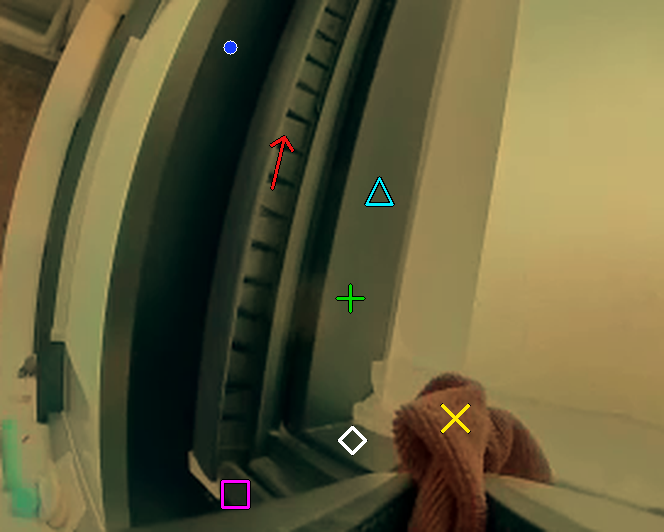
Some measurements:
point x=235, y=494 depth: 14 centimeters
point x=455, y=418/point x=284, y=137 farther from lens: Point x=284, y=137
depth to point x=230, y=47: 18 centimeters
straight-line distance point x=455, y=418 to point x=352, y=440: 8 centimeters
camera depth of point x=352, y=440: 16 centimeters
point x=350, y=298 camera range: 18 centimeters
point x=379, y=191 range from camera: 19 centimeters
